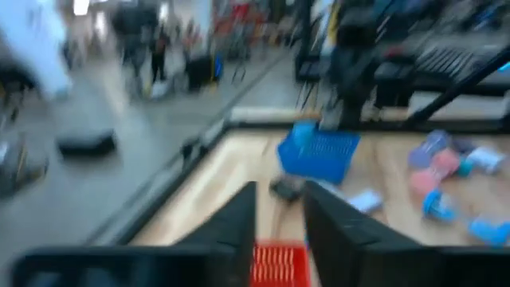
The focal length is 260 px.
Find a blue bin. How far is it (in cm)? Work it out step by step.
Pixel: (319, 160)
Endpoints: (280, 144), (350, 160)
Size in pixels = sqrt((350 - 280)^2 + (160 - 144)^2) = 72 px
Actual size ≈ 15.2 cm
Depth = focal length * actual size / size in pixels = 260 * 15.2 / 72 = 54.9 cm
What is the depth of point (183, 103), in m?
4.08
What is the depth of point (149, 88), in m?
4.42
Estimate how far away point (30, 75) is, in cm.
422.3
